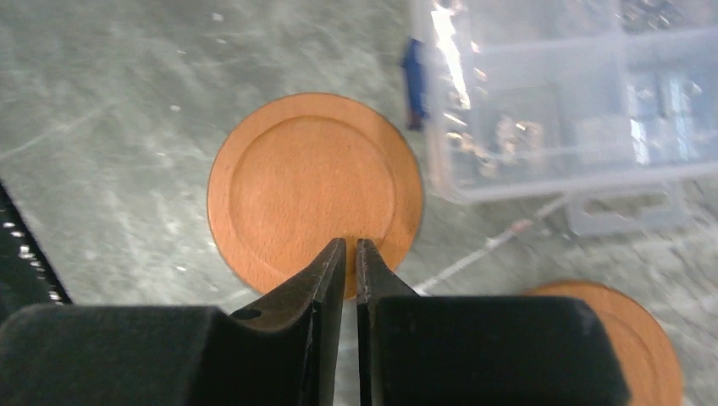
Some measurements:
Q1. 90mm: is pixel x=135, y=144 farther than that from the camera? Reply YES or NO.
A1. YES

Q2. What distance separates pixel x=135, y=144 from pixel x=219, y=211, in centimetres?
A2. Roughly 5.0cm in a straight line.

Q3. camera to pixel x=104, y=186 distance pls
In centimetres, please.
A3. Its depth is about 16.0cm.

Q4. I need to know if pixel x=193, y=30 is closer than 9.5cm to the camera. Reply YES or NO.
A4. NO

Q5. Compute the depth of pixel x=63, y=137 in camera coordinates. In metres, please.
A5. Somewhere near 0.160m.

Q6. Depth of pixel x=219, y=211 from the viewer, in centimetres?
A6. It's about 15.4cm away.

